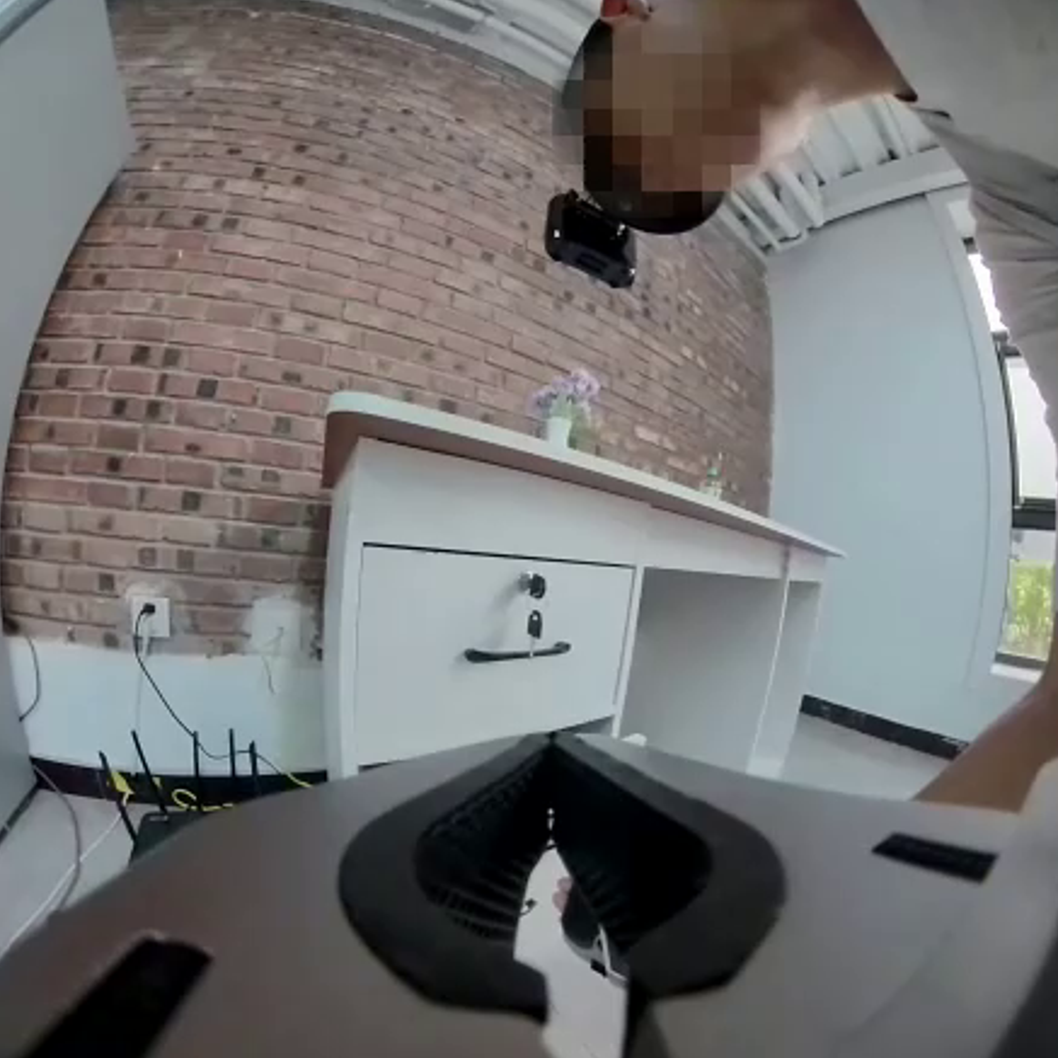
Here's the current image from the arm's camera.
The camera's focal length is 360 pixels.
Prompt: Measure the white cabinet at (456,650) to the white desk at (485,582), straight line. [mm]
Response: 65 millimetres

